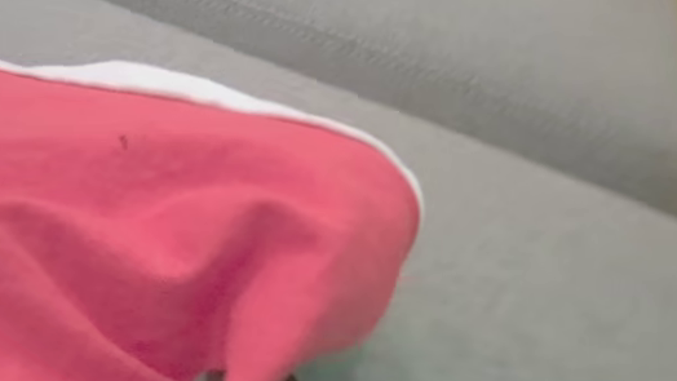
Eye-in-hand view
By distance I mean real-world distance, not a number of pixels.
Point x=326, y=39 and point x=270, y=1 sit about 0.046m from each other.
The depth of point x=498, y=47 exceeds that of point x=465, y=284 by 0.272m.
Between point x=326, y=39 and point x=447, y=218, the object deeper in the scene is point x=326, y=39.
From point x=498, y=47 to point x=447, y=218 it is 0.272m.
